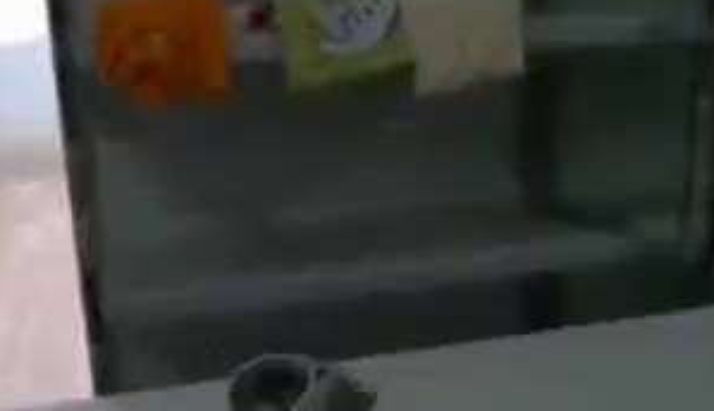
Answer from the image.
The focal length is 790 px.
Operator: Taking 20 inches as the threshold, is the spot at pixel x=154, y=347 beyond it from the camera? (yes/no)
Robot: Yes
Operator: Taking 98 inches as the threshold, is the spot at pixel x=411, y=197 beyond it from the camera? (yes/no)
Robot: No
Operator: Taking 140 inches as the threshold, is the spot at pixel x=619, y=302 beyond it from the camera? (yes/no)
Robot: No
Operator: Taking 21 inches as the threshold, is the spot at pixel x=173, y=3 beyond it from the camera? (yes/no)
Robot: Yes
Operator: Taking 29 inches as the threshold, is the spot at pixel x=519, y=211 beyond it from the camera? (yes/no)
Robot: Yes
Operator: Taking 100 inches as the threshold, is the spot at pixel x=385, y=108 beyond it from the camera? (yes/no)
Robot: No
